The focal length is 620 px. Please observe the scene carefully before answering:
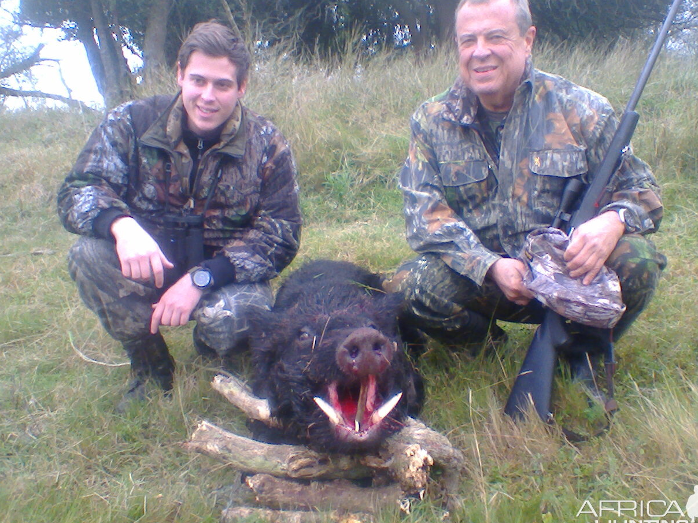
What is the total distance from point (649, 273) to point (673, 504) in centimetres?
111

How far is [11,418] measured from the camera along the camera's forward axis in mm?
3219

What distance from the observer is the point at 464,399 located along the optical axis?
305cm

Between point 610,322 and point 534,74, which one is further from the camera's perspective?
point 534,74

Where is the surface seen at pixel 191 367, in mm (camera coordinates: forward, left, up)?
(3696, 931, -627)

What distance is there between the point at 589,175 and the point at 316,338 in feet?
5.47

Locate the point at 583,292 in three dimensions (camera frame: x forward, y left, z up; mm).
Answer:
(2609, -989, -132)

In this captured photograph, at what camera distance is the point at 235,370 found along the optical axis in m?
3.67

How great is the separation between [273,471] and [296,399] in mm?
282

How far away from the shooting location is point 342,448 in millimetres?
2257

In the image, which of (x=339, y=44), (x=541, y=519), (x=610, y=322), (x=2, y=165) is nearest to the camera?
(x=541, y=519)

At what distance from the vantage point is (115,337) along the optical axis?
10.9ft

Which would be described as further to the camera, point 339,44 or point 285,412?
point 339,44

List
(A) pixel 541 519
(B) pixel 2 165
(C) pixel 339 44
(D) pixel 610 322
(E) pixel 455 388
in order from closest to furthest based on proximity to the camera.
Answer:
(A) pixel 541 519
(D) pixel 610 322
(E) pixel 455 388
(B) pixel 2 165
(C) pixel 339 44

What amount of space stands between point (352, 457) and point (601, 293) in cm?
124

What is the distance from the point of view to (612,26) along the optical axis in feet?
38.7

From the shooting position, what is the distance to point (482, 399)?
3.01m

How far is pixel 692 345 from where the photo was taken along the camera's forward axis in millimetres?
3231

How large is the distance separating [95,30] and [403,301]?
39.1 feet

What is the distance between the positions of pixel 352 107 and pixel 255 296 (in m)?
4.62

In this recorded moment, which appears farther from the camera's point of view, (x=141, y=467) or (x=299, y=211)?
(x=299, y=211)

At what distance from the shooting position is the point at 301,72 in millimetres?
8233

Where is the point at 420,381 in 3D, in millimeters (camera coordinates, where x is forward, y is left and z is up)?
(2948, -340, -571)
